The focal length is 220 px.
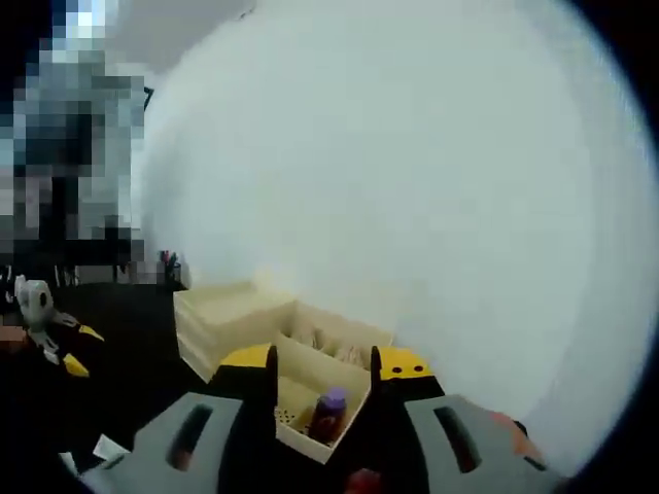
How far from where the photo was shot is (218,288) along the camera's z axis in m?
0.401

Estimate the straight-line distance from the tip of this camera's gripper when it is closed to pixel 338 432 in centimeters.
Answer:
21.6

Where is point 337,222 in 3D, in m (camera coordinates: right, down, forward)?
(0.019, -0.045, 0.407)

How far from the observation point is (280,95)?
479 millimetres

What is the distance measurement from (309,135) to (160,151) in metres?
1.055

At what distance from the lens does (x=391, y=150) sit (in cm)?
35.6

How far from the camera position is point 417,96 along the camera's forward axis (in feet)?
1.068

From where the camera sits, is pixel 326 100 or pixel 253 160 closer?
pixel 326 100

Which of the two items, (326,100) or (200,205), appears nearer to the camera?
(326,100)

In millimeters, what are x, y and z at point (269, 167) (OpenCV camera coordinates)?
(-138, -190, 485)

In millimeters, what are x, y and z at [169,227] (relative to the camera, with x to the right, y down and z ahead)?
(-666, -79, 744)

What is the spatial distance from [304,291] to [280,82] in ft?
1.856

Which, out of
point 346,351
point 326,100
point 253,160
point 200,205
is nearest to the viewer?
point 346,351

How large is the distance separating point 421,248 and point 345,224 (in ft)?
0.472

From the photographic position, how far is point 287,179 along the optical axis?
0.459 meters

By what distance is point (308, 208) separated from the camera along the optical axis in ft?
1.426

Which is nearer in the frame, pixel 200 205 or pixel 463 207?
pixel 463 207

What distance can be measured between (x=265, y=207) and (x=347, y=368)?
1.252 ft

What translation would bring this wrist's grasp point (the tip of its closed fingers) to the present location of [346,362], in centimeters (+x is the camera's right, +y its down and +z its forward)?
(2.1, 14.0, 20.1)

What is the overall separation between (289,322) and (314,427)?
0.230 m

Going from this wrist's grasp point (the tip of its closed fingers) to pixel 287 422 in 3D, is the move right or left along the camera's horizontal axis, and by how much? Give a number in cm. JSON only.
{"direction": "left", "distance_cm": 7.4}

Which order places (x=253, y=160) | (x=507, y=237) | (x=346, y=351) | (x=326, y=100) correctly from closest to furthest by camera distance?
(x=507, y=237) → (x=346, y=351) → (x=326, y=100) → (x=253, y=160)

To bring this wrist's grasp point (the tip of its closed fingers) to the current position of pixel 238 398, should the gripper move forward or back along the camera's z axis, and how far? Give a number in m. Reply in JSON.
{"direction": "back", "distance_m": 0.074}

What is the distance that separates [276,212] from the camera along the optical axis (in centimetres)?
47.3

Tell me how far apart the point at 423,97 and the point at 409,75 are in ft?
0.229

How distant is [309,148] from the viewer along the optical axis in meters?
0.434

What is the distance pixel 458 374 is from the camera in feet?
0.972
